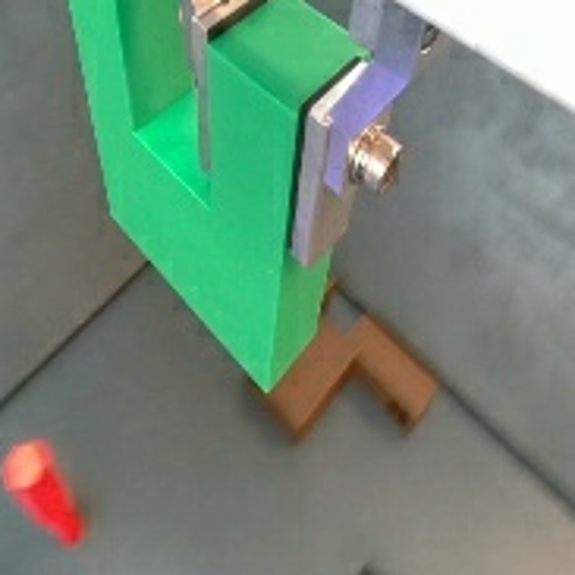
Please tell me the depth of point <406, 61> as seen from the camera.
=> 10.6 cm.
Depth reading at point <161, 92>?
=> 18.3 cm.
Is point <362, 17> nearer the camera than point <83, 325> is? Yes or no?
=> Yes.
